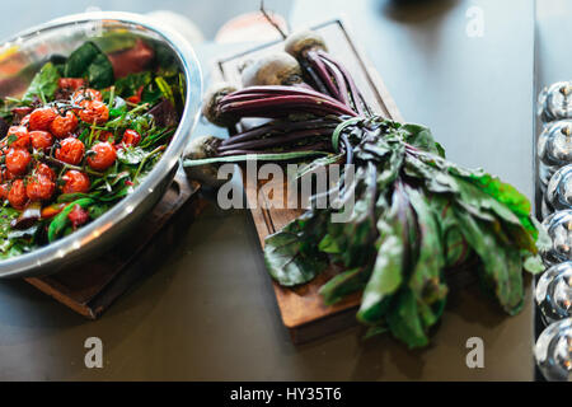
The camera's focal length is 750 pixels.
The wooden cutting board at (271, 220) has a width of 0.193 metres.
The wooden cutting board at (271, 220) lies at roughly 0.866 metres from the camera.
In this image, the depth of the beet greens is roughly 0.768 metres.
